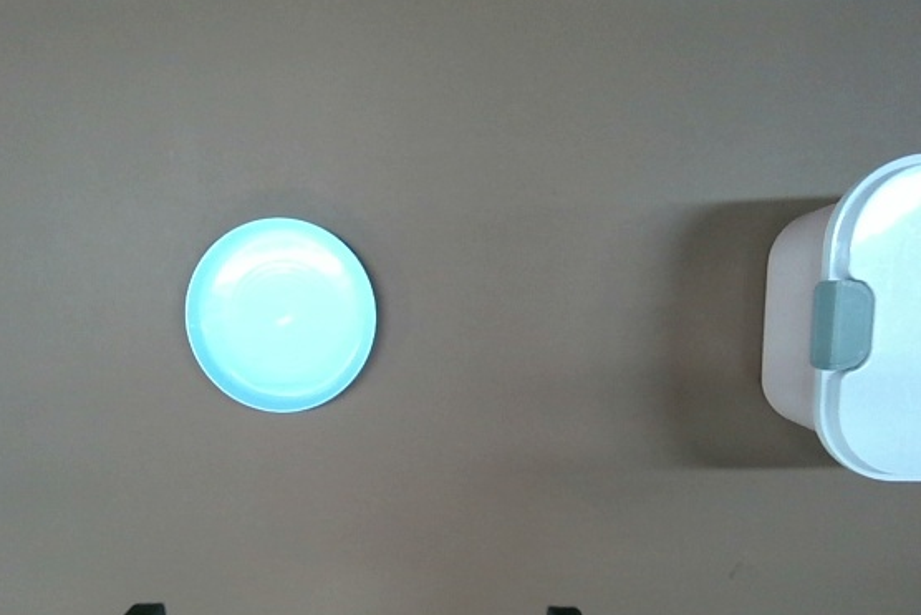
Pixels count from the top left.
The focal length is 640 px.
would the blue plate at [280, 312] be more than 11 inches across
nope
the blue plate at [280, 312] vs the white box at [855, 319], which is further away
Farther: the blue plate
